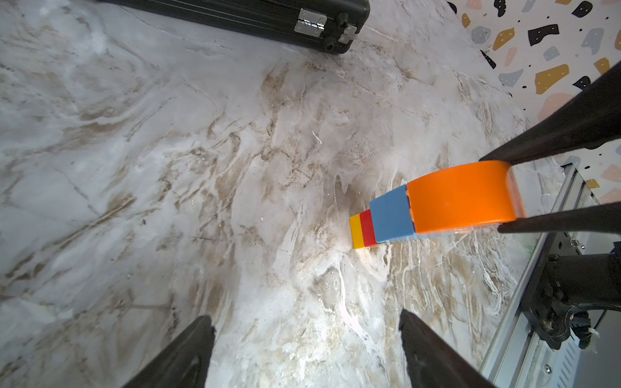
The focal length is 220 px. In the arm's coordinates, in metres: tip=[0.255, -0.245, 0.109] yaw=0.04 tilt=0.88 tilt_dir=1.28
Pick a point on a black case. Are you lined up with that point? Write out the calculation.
Black case: pixel (322, 25)
Going straight down, the gripper lands at: (262, 306)
Gap right in the image ≈ 0.039 m
Gap up in the image ≈ 0.276 m
Image right, in the arm's axes = (cos(yaw), sin(yaw)) = (cos(0.04), sin(0.04)) = (0.999, 0.040)
Image up, in the arm's axes = (-sin(yaw), cos(yaw)) = (-0.040, 0.999)
Move = gap right · image right + gap up · image up = 0.039 · (0.999, 0.040) + 0.276 · (-0.040, 0.999) = (0.028, 0.277) m
Target = tip + move = (0.255, -0.245) + (0.028, 0.277) = (0.283, 0.032) m
Length of the move = √(0.028² + 0.277²) = 0.278 m
Lined up (within 0.02 m)? 0.278 ≥ 0.02, so no
